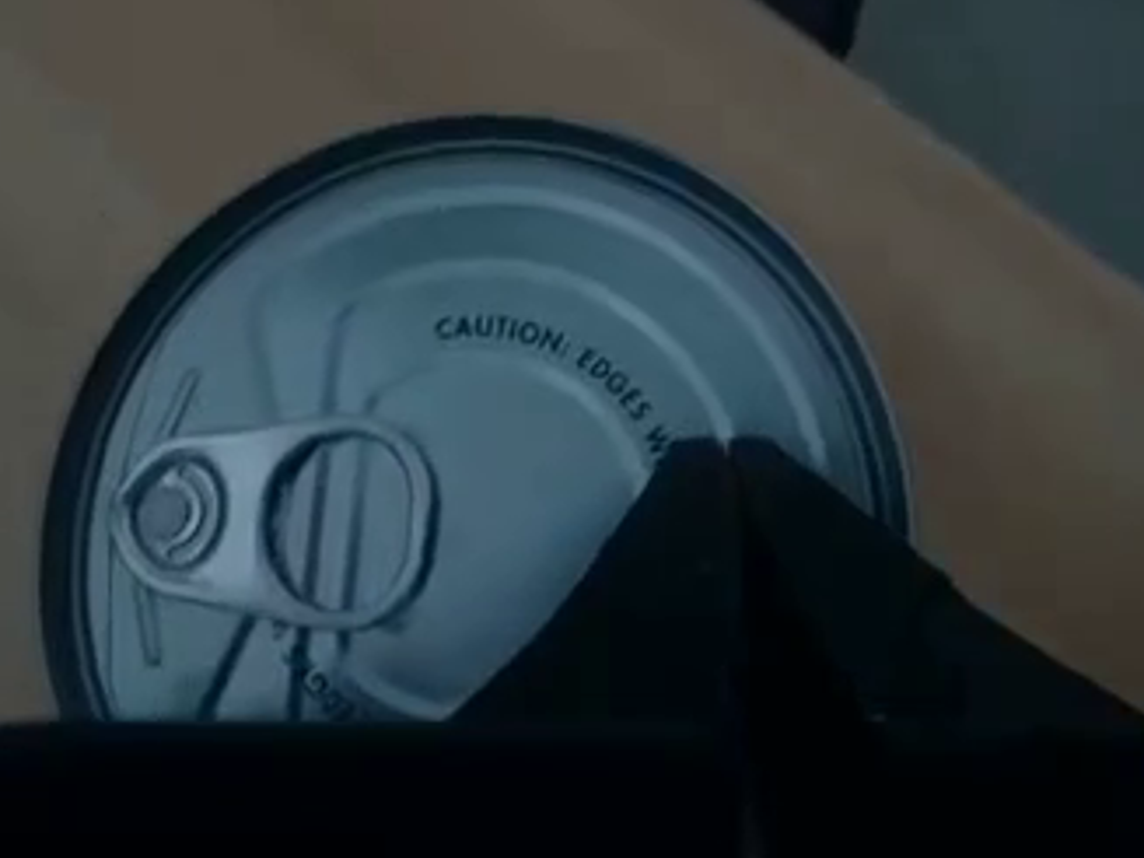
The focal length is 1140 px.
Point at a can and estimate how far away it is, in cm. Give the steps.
Pixel: (488, 302)
Edges: (42, 566), (807, 265)
Size in the image = sqrt((807 - 42)**2 + (566 - 265)**2) = 822 px
Physical size ~ 8.6 cm
Depth = focal length * physical size / size in the image = 1140 * 8.6 / 822 = 11.9 cm
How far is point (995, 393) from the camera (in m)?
0.14
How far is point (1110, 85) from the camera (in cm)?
118.8
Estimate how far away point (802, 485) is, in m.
0.09
